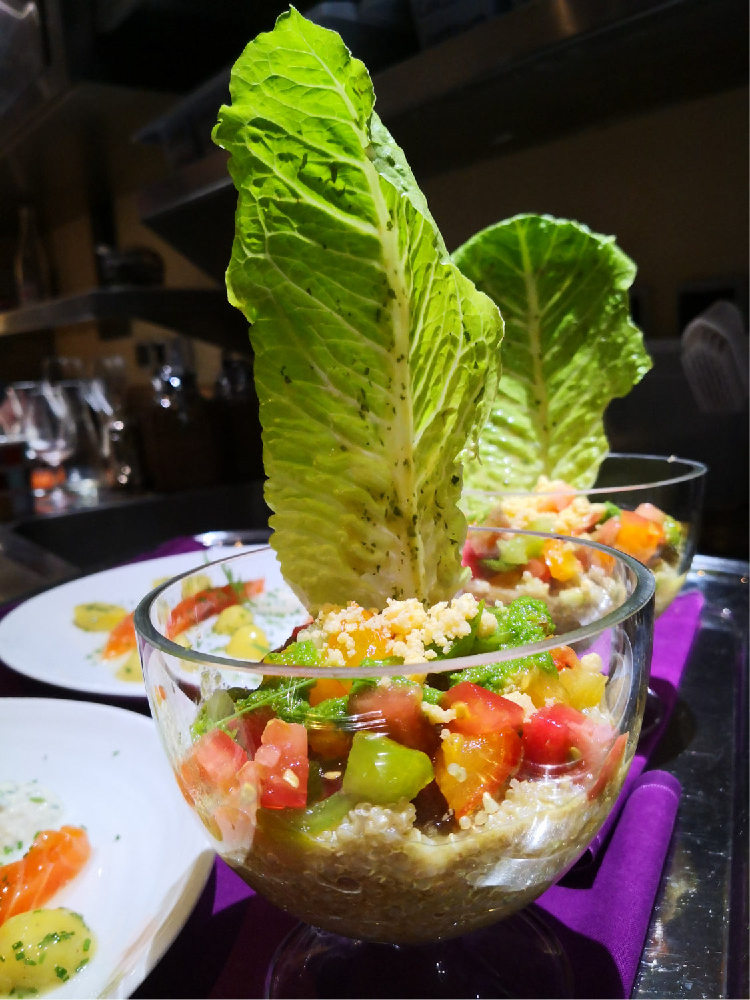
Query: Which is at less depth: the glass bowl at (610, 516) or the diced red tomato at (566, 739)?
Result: The diced red tomato, by the look of it.
